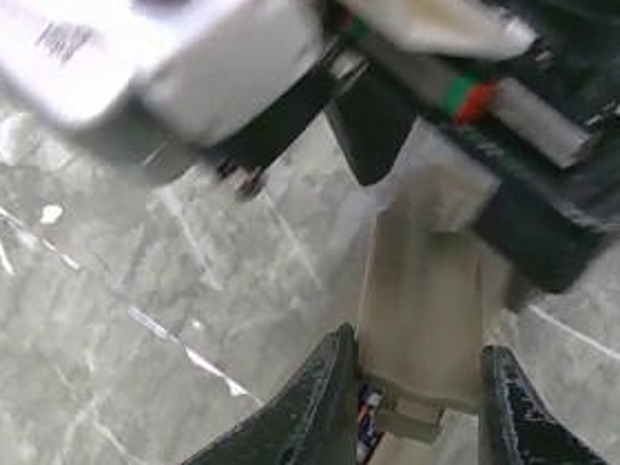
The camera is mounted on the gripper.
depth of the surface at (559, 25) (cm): 15.0
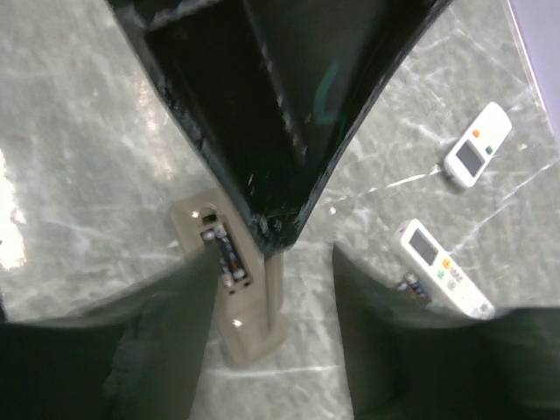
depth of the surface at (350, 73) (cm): 8.4
